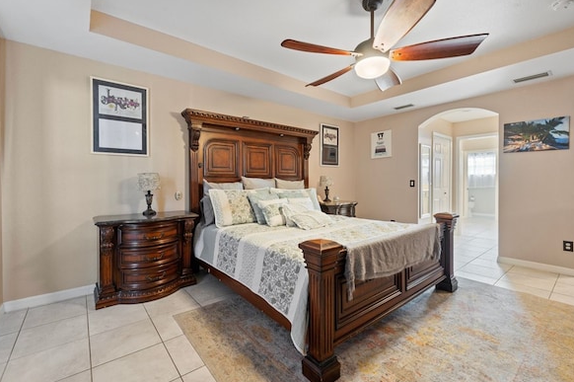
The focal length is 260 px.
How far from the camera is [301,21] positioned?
2.48 metres

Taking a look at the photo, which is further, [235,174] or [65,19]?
[235,174]

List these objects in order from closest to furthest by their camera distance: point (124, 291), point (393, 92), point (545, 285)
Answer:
point (124, 291)
point (545, 285)
point (393, 92)

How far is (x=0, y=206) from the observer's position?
224 cm

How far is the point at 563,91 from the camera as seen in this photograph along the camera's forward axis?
3347mm

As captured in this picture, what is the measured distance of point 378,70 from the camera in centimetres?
226

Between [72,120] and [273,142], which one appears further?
[273,142]

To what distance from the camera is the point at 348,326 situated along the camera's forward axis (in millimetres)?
1738

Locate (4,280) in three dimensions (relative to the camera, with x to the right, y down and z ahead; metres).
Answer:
(-2.59, 0.82, 2.28)

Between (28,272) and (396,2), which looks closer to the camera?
(396,2)

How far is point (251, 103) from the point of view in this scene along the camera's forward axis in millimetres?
3999

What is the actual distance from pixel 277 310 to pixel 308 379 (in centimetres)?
43

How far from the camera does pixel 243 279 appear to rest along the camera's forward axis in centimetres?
216

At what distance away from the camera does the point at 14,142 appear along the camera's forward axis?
7.61 feet

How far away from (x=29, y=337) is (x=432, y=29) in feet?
14.6

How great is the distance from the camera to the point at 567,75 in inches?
129

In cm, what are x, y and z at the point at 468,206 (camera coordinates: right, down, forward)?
(625, 54, 910)

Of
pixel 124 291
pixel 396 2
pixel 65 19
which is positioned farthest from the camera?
pixel 124 291

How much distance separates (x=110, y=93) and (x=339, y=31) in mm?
2564

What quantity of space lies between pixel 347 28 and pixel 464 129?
502 cm

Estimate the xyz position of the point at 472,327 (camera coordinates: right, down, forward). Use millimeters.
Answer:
(1507, 1107, 2157)

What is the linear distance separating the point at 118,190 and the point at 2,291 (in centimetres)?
129

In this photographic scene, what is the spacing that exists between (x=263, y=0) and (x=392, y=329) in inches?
116
